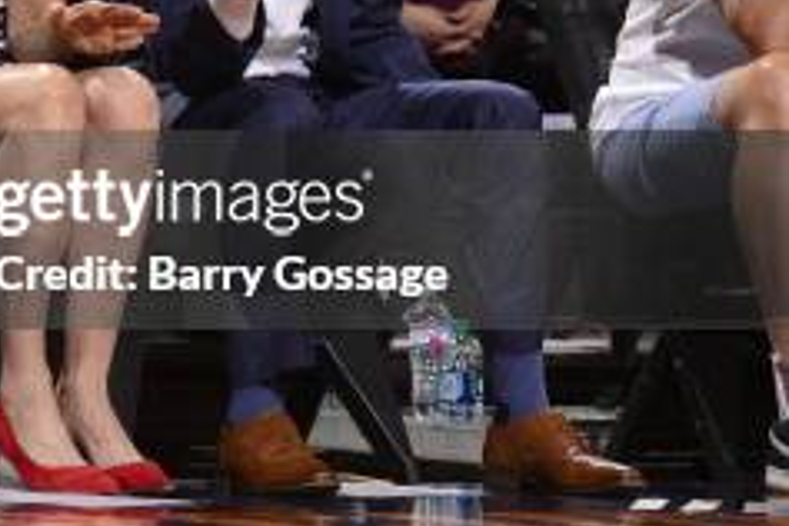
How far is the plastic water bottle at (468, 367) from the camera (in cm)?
1407.8
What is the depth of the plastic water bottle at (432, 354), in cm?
1421.9
